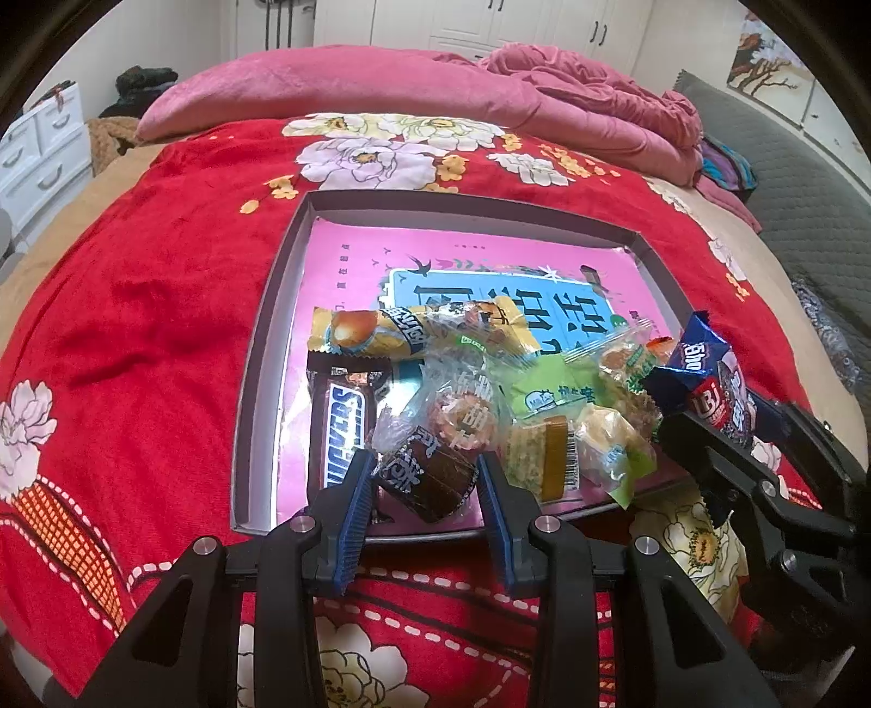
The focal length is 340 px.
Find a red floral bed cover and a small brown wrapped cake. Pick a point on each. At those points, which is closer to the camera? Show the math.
Red floral bed cover: pixel (153, 284), depth ≈ 16.6 cm
Small brown wrapped cake: pixel (428, 480), depth ≈ 10.3 cm
Depths: 10.3 < 16.6
Answer: small brown wrapped cake
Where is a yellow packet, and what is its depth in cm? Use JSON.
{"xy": [376, 335], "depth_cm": 15.4}
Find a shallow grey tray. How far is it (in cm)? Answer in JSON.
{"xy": [262, 349], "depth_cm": 14.7}
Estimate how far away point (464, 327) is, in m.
0.15
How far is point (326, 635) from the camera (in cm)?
10.3
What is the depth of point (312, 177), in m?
0.26
